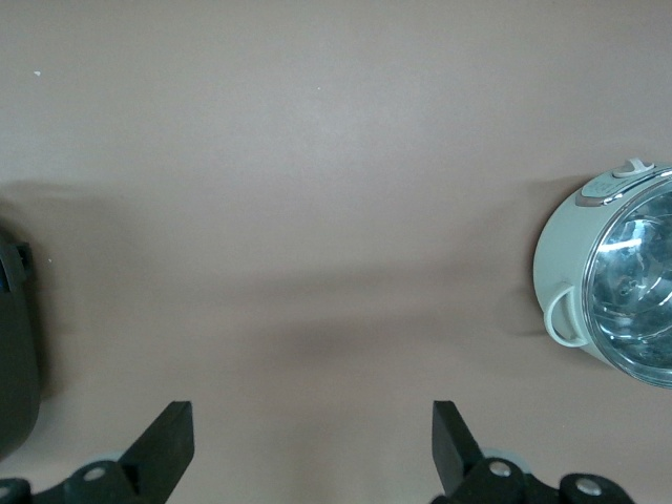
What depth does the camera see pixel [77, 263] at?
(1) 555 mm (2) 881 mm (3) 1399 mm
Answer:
(1)
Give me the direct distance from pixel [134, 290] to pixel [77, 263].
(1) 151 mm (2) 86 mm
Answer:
(2)
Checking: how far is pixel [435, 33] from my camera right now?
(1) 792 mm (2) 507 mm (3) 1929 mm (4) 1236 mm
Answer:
(2)
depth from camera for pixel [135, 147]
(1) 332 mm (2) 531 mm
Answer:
(2)
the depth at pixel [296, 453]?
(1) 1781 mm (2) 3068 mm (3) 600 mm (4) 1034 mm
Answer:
(3)
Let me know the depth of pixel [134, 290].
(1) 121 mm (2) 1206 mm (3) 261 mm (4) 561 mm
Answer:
(4)
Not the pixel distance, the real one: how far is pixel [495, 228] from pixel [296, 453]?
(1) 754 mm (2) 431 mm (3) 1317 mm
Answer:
(2)
